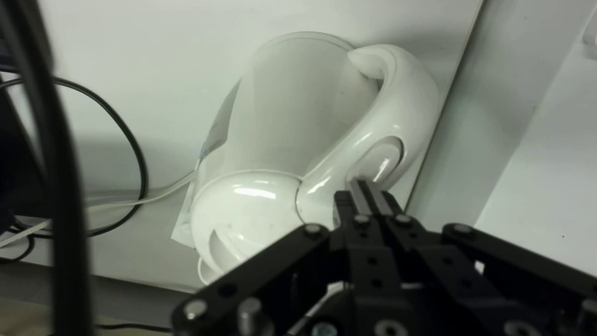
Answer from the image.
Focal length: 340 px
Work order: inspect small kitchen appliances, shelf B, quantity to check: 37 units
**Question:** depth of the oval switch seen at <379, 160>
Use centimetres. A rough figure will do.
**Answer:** around 16 centimetres

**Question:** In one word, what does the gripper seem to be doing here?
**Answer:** Grasping

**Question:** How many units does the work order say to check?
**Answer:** The work order says to check 37 units.

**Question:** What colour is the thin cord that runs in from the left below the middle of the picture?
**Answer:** The thin cord is white.

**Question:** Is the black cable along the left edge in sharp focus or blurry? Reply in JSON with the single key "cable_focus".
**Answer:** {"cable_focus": "blurry"}

